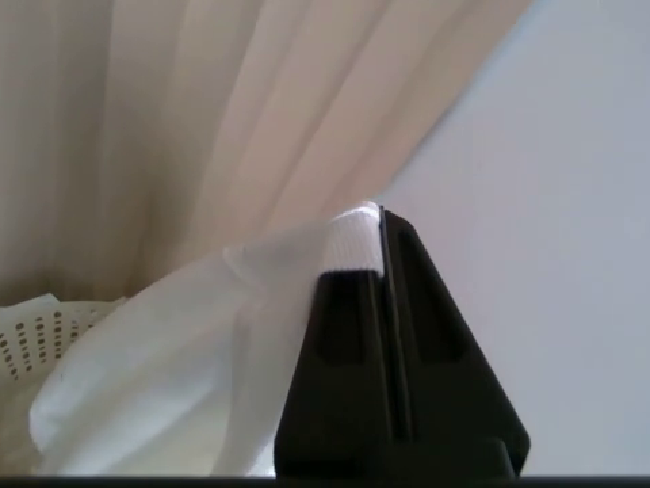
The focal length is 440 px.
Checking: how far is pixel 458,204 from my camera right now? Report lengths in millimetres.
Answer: 887
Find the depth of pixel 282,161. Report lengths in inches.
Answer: 37.9
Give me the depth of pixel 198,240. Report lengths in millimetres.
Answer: 1162
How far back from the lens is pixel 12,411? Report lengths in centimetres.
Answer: 103.5
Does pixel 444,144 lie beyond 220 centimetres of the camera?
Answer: No
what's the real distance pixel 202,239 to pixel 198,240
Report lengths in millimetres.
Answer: 12
